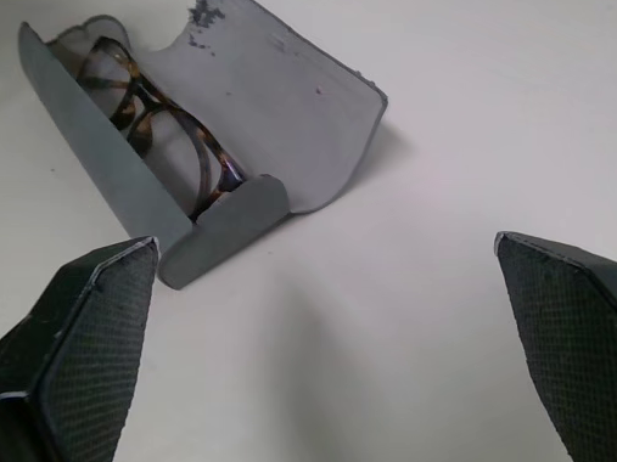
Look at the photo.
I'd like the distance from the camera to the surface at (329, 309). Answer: 0.178 meters
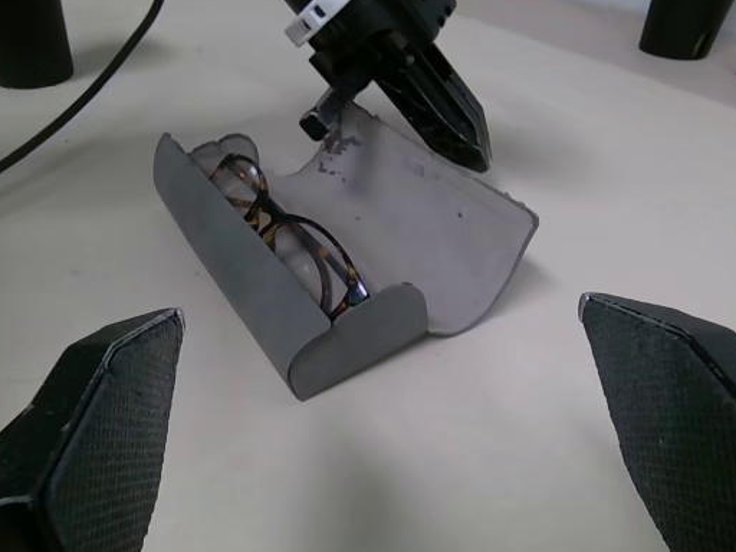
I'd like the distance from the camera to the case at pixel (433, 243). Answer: 0.261 meters
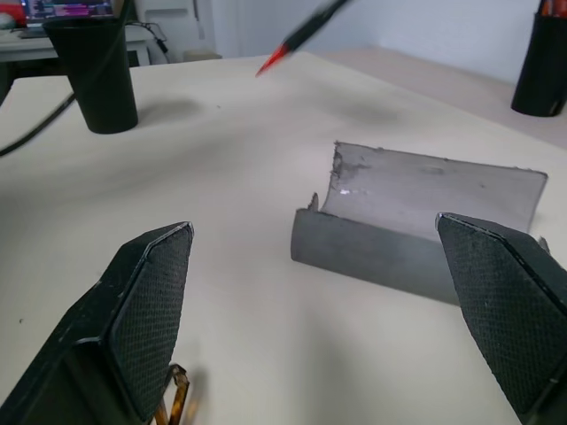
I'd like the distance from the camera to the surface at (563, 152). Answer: 0.384 meters
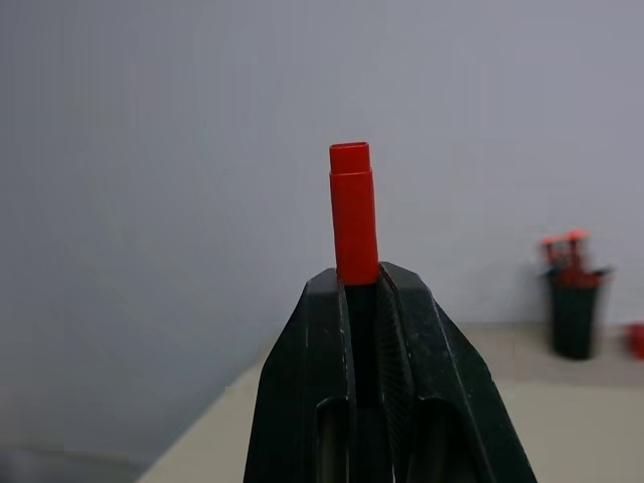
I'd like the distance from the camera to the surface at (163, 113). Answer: 0.817 meters
